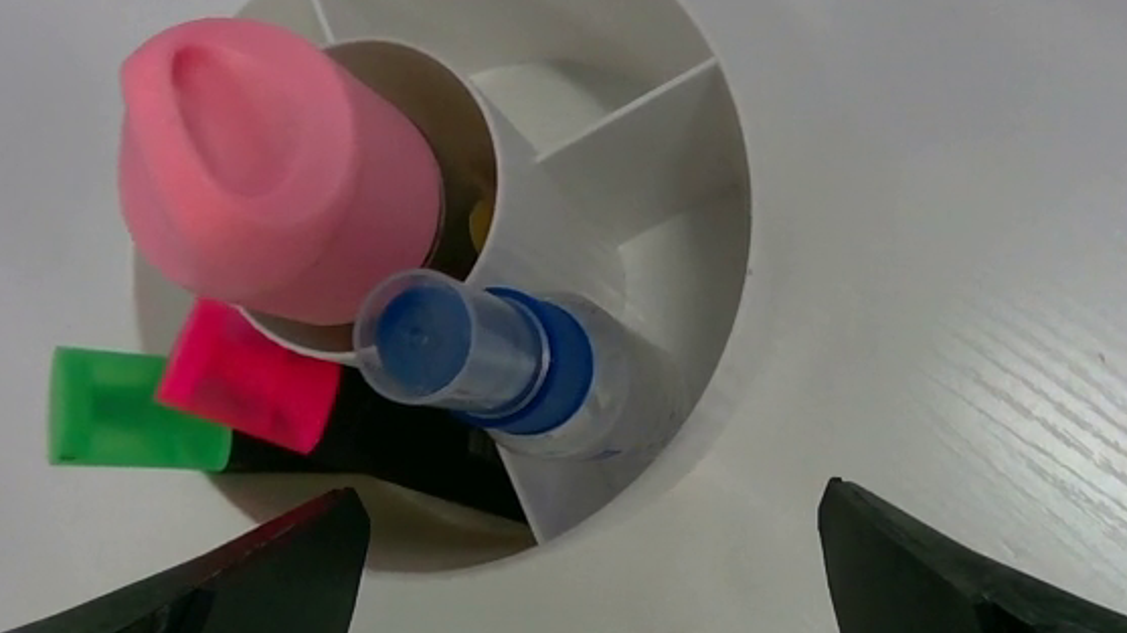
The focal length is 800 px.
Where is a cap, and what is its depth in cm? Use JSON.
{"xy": [110, 419], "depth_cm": 16.3}
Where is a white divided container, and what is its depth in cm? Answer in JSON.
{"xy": [595, 79], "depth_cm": 23.6}
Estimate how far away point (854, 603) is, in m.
0.128
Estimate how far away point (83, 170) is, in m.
0.308
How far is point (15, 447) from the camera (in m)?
0.306
